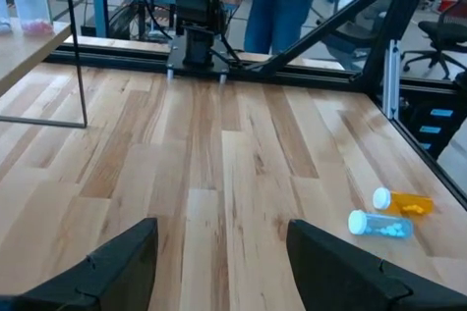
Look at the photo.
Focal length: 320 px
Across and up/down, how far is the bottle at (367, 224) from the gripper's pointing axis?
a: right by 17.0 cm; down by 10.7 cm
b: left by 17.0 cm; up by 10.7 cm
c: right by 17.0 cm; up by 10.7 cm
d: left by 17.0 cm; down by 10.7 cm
a
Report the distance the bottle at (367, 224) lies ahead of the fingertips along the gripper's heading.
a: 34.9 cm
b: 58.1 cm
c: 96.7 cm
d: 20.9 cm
d
